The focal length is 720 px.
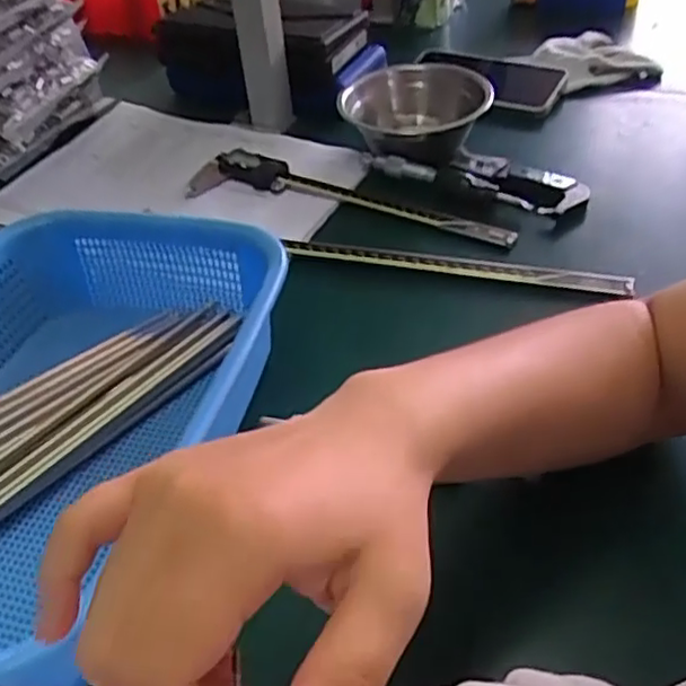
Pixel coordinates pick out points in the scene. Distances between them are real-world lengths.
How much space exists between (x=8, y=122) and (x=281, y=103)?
9.48 inches

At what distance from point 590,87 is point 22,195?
0.520m

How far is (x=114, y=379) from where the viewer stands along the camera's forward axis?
0.427m

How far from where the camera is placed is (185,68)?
676mm

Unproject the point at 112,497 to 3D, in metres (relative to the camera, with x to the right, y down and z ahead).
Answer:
(-0.069, 0.046, 0.216)

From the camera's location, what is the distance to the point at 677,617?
382mm

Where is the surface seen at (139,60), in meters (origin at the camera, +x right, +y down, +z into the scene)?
(-0.232, -0.322, 0.817)

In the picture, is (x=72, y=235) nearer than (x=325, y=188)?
Yes

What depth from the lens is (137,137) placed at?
0.686 m

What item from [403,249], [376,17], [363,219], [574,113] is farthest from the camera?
[376,17]

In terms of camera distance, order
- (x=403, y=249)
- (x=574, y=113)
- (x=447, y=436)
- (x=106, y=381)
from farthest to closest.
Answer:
(x=574, y=113), (x=403, y=249), (x=106, y=381), (x=447, y=436)

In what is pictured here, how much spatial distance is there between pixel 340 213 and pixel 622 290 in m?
0.219

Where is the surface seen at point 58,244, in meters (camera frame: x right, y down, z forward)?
(-0.186, -0.064, 0.469)

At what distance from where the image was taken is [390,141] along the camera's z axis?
1.890 ft

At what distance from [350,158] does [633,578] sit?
0.398m

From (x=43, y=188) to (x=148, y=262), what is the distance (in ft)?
0.772

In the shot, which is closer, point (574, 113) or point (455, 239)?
point (455, 239)

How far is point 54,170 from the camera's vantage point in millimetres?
647

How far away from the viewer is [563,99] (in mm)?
655

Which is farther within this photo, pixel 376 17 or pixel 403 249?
pixel 376 17

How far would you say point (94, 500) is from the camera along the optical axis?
215 mm

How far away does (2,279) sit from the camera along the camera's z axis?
0.459m

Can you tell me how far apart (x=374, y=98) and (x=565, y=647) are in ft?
1.519
